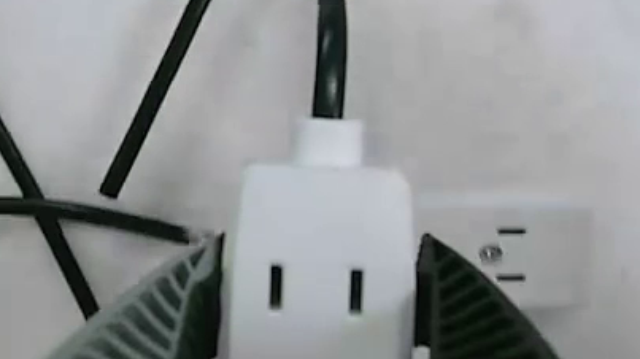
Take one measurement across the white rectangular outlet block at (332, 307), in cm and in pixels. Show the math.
Physical size ≈ 3.0 cm
Edge pixels: (223, 302), (414, 312)
Size in pixels = √((414 − 223)² + (312 − 302)²) = 191 px
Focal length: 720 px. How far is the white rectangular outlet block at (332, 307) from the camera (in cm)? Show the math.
Depth = focal length × physical size / size in pixels = 720 × 3.0 / 191 = 11.3 cm
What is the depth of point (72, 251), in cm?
18.8
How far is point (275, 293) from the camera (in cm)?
11.5
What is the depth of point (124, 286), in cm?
19.0
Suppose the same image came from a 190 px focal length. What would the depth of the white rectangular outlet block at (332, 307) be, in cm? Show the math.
Depth = focal length × physical size / size in pixels = 190 × 3.0 / 191 = 3.0 cm
